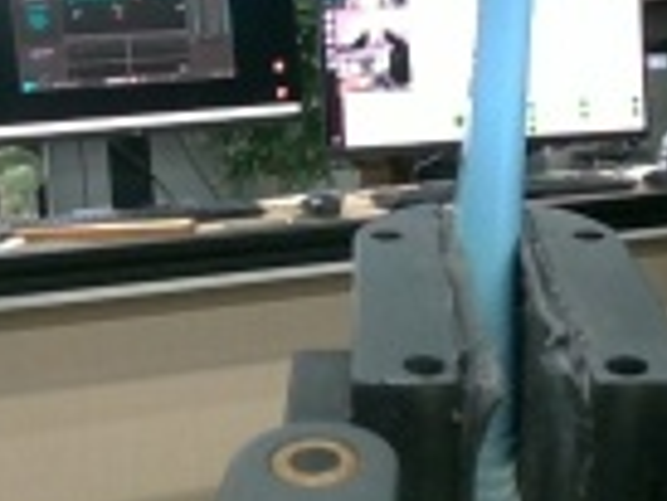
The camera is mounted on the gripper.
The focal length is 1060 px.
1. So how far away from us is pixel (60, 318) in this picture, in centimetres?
145.4 centimetres
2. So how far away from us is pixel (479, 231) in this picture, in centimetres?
10.4 centimetres
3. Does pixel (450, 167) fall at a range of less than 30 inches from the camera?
no
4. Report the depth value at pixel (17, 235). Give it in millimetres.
1519 millimetres
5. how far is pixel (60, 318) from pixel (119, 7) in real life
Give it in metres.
0.617 metres
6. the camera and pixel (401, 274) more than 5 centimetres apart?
yes
